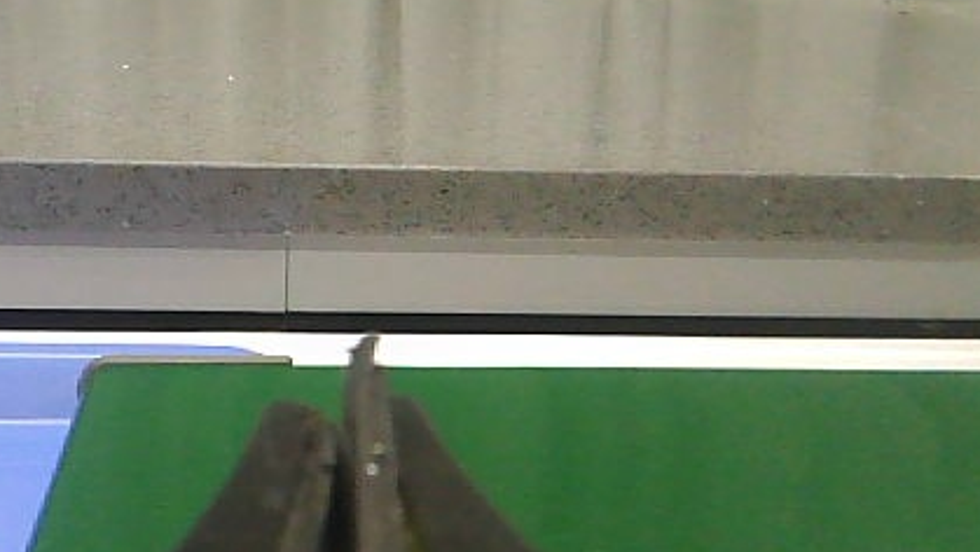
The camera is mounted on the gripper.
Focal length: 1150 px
**Question:** With x growing to the right, is centre_x minus the green conveyor belt @ (642, 485)'s x less than zero?
Options: yes | no
**Answer:** yes

**Question:** Would the green conveyor belt @ (642, 485) have to move rightward in the picture to reach its centre?
Options: yes | no
**Answer:** no

